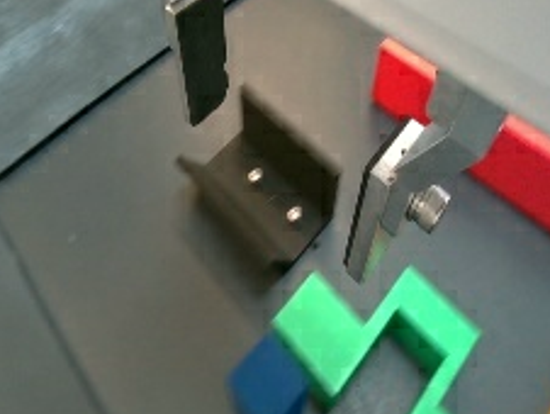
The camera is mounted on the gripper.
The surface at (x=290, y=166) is 2.1 centimeters above the work surface.
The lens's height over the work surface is 28.7 centimeters.
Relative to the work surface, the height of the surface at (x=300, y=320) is 2.9 centimeters.
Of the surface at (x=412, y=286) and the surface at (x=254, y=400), the surface at (x=412, y=286) is lower.
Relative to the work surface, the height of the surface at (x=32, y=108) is 2.4 centimeters.
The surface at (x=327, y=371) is 3.0 centimeters above the work surface.
